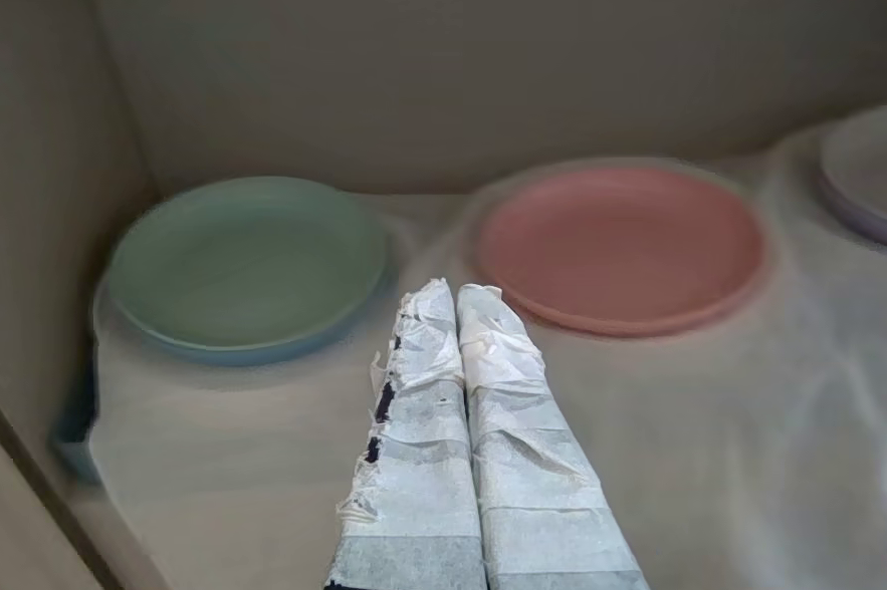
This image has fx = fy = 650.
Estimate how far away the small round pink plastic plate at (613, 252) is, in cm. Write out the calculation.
Physical span ≈ 20.2 cm
Edge pixels: (478, 252), (765, 252)
Span in the image = 765 − 478 = 287 px
Distance = focal length × physical span / span in the image = 650 × 20.2 / 287 = 45.7 cm
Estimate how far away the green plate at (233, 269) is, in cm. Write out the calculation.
Physical span ≈ 19.1 cm
Edge pixels: (108, 275), (384, 264)
Span in the image = √((384 − 108)² + (275 − 264)²) = 276 px
Distance = focal length × physical span / span in the image = 650 × 19.1 / 276 = 45.0 cm
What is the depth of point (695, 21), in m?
0.58
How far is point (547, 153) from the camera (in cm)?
65.7
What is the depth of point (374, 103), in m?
0.62
